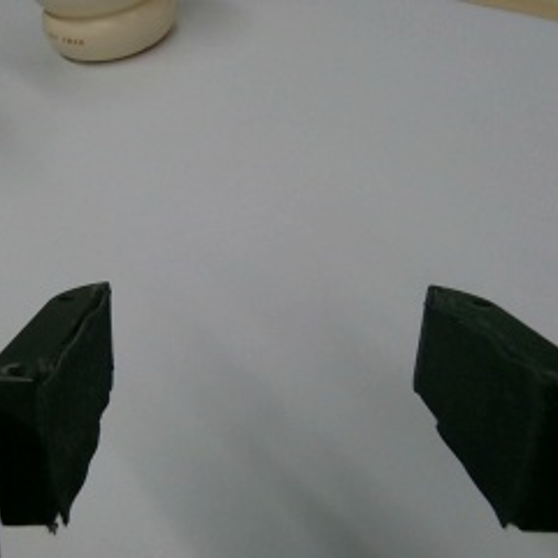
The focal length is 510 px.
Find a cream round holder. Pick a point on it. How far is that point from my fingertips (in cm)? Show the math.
Where the fingertips would meet: at (255, 308), depth: about 11.2 cm
Cream round holder: at (98, 29), depth: about 35.2 cm
Forward = object depth - fingertip depth = 35.2 - 11.2 = 24.0 cm
Right of the fingertips: about -9.0 cm
Down from the fingertips: about -18.1 cm
Straight-line distance = sqrt(forward^2 + right^2 + down^2) = sqrt(24.0^2 + (-9.0)^2 + (-18.1)^2) = 31.4 cm
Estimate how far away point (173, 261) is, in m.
0.238
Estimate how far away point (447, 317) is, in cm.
9.1
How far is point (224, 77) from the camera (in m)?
0.337
